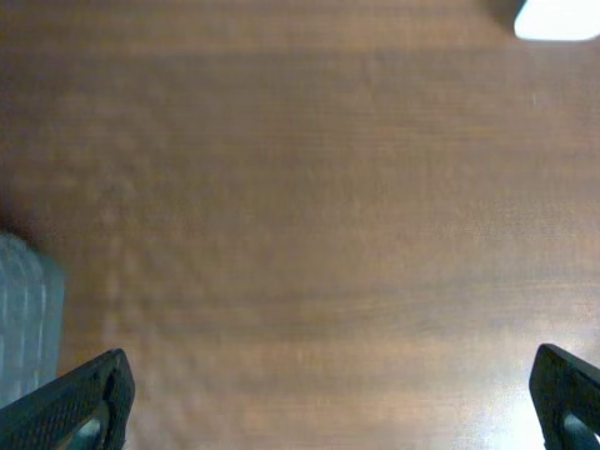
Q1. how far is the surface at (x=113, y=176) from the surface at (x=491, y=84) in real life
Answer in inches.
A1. The direct distance between the surface at (x=491, y=84) and the surface at (x=113, y=176) works out to 14.8 in.

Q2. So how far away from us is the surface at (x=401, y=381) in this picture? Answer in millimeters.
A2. The camera sees the surface at (x=401, y=381) at a depth of 361 mm.

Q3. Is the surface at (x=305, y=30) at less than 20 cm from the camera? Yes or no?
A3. no

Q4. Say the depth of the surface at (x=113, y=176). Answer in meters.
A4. The surface at (x=113, y=176) sits 0.399 m from the camera.

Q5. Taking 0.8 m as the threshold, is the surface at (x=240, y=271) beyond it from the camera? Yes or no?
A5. no

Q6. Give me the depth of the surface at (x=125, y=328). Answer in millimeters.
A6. The surface at (x=125, y=328) lies at roughly 383 mm from the camera.

